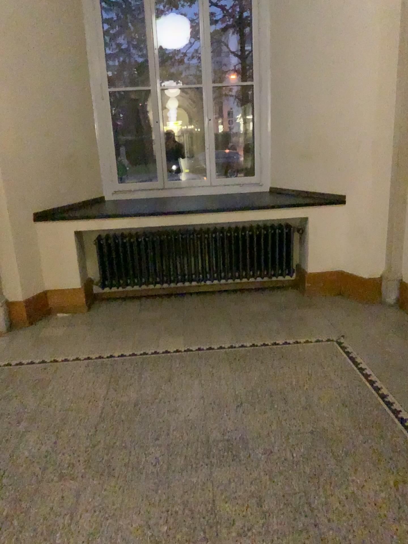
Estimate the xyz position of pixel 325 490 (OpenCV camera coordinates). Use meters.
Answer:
(0.53, 0.98, 1.97)

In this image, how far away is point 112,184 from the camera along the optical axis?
4.93m

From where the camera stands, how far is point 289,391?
109 inches

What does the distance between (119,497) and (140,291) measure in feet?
8.46

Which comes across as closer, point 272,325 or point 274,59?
point 272,325

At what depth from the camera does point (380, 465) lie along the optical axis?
2127 millimetres

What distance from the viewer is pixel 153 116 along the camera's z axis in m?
4.79

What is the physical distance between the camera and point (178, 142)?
193 inches

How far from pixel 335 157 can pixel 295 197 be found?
0.51 meters

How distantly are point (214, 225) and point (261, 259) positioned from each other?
57cm

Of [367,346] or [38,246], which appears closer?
[367,346]

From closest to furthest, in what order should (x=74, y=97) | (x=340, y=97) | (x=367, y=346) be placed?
1. (x=367, y=346)
2. (x=340, y=97)
3. (x=74, y=97)

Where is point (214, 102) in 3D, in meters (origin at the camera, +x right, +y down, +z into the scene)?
(0.12, -1.74, 4.79)

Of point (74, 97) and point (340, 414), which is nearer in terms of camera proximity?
point (340, 414)

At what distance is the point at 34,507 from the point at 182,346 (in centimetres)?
163

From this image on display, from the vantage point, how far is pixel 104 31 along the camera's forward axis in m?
4.57

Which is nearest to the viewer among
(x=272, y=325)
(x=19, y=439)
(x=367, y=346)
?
(x=19, y=439)

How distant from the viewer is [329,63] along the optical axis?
4016mm

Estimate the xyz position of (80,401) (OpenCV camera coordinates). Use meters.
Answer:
(-0.74, 0.82, 2.75)

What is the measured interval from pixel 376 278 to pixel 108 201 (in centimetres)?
283

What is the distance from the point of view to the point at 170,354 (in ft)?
10.9

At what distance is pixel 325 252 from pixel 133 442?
8.87 ft

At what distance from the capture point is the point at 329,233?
4.26m
